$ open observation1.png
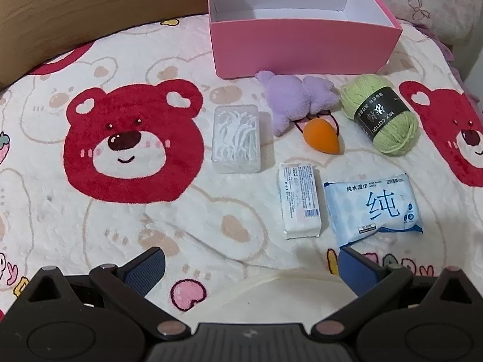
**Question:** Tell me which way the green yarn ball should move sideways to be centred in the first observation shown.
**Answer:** left

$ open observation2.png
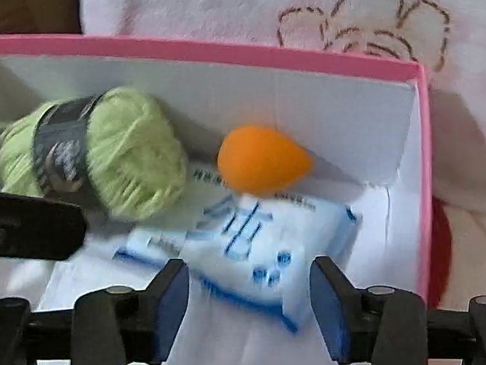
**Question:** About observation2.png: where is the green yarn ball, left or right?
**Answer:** left

